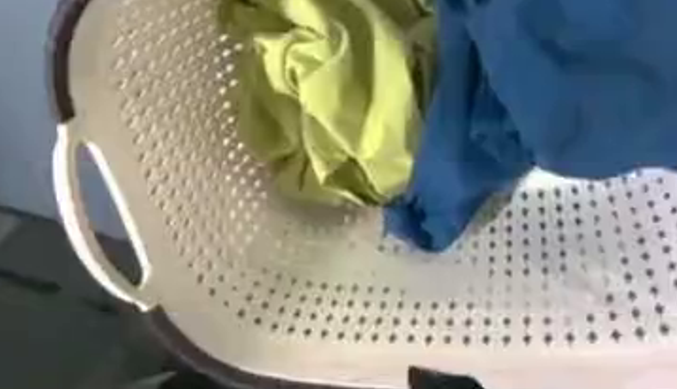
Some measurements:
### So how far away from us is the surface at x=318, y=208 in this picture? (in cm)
51 cm.

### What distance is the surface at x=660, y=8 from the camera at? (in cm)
37 cm.

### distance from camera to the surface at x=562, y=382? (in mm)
351 mm.

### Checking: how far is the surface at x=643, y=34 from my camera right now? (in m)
0.37 m.

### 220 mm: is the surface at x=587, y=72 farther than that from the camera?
Yep.

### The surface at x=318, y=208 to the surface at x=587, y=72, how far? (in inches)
9 in.

